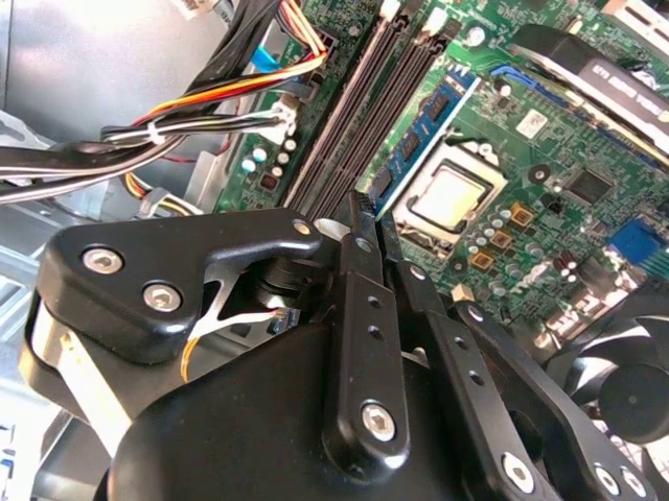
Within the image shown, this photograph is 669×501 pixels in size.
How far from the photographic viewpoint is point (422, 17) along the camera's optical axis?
0.185 metres

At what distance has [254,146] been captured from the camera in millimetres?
233

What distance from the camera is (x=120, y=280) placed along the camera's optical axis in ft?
0.237

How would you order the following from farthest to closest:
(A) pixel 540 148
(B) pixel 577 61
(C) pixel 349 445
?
(A) pixel 540 148
(B) pixel 577 61
(C) pixel 349 445

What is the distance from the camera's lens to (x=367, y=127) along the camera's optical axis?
0.221 meters

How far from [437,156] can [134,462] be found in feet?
0.681

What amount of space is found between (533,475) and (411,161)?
115 mm

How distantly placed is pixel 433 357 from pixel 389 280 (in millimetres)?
37

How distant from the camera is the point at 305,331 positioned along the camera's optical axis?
8.8 cm

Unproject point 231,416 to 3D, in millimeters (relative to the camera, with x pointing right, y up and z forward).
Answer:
(-15, -26, 63)

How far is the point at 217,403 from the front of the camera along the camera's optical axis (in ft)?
0.209

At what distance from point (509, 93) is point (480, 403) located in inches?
6.71

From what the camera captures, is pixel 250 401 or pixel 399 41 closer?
pixel 250 401

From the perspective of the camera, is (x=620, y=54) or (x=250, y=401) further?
(x=620, y=54)

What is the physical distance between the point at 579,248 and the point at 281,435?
0.840ft

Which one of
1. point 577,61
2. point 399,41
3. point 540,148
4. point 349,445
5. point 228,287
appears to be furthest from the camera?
point 540,148

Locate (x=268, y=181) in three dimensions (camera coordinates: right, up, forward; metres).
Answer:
(-0.038, 0.038, 0.240)

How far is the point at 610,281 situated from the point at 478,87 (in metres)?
0.144

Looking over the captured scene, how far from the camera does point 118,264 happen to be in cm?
7.5

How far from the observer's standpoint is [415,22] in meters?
0.185

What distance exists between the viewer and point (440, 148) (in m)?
0.224

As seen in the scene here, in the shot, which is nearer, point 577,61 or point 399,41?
point 577,61

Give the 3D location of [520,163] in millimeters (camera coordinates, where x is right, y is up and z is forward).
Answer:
(105, 47, 232)
